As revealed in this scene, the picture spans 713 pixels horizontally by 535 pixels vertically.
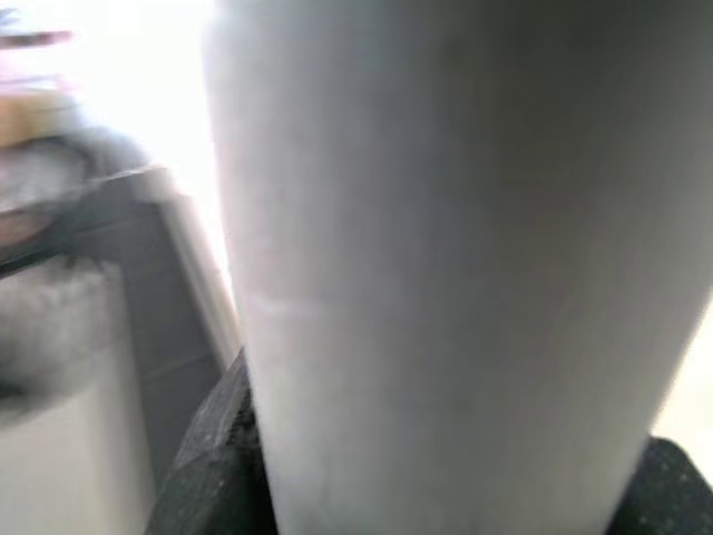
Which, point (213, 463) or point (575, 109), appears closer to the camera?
point (575, 109)

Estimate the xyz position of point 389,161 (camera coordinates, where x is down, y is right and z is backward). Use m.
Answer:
(-0.010, 0.003, -0.042)

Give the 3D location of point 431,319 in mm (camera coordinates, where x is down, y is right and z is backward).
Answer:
(6, 8, -47)

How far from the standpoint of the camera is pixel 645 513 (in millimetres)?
61

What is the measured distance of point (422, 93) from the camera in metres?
0.039

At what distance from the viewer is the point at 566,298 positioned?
0.150 feet

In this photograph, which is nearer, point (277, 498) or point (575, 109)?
point (575, 109)

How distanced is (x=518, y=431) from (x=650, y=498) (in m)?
0.024

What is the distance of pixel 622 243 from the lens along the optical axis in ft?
0.145

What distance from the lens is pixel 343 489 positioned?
0.060m

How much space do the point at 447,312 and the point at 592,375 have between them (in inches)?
0.80

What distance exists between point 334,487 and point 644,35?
0.060 metres

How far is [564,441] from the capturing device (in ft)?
0.186

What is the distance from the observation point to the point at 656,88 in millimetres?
39

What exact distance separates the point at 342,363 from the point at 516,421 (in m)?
0.022

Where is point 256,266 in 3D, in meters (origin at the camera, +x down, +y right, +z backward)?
(0.000, -0.012, -0.055)

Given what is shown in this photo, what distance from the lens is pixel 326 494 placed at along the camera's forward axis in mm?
60

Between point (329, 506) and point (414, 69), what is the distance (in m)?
0.054

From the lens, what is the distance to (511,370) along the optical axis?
0.049 m
